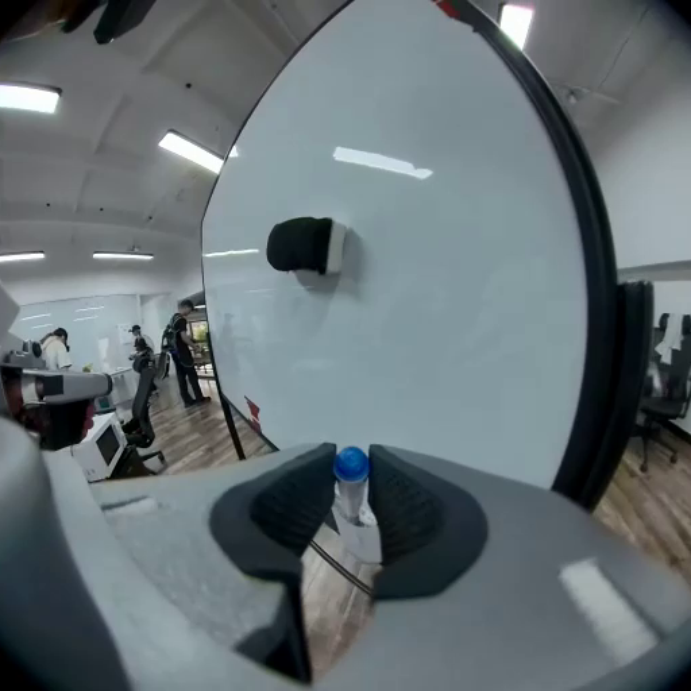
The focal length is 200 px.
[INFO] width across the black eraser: 6cm
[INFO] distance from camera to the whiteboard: 14cm
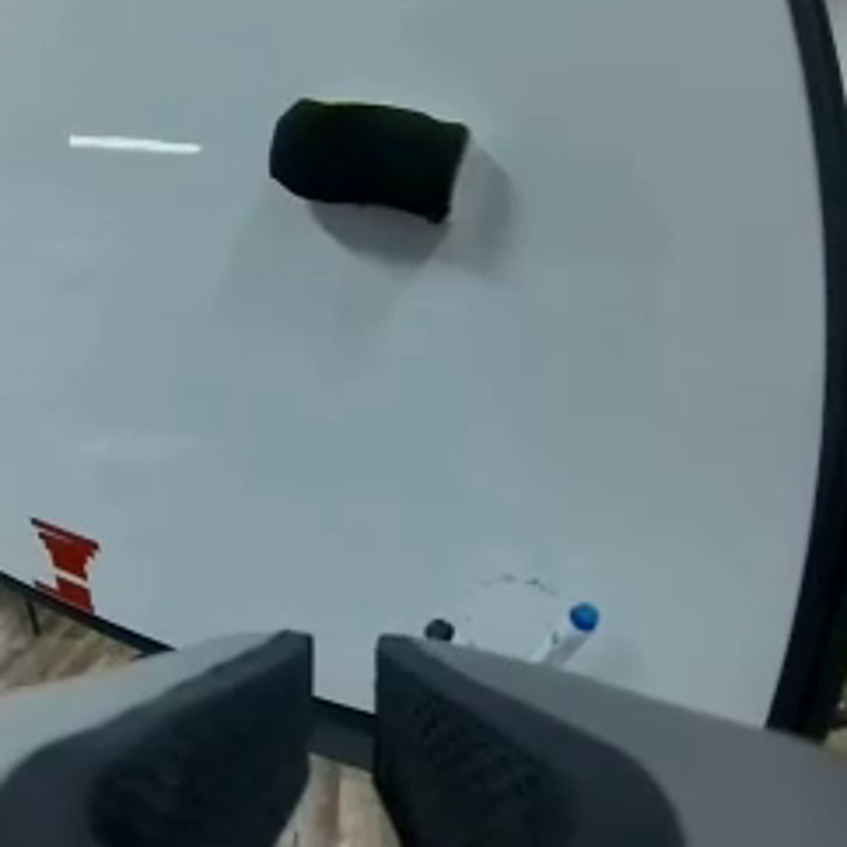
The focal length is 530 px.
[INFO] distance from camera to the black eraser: 28cm
